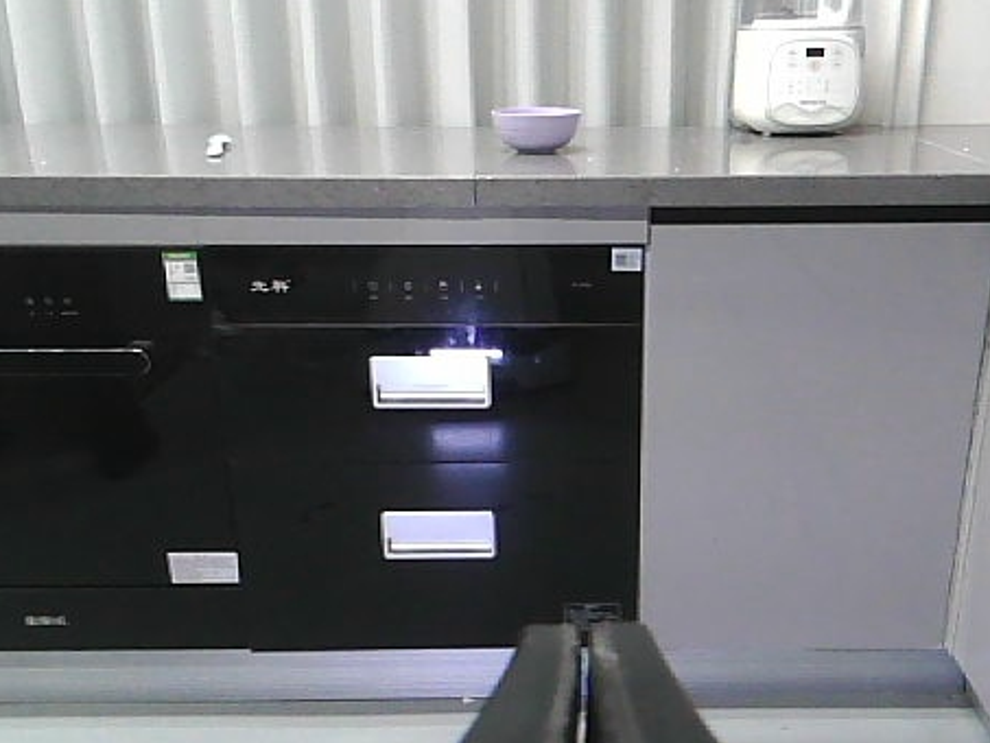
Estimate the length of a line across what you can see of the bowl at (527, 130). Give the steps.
True size ≈ 11.3 cm
Opposite edges: (497, 130), (575, 130)
Apparent size = 575 − 497 = 78 px
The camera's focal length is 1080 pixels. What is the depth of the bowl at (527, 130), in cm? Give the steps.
Depth = focal length × true size ÷ apparent size = 1080 × 11.3 ÷ 78 = 156.5 cm
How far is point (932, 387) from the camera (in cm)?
149.2
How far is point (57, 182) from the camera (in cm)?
138.2
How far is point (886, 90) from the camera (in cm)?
193.1
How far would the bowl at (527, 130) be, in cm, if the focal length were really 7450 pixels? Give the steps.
Depth = focal length × true size ÷ apparent size = 7450 × 11.3 ÷ 78 = 1079.3 cm
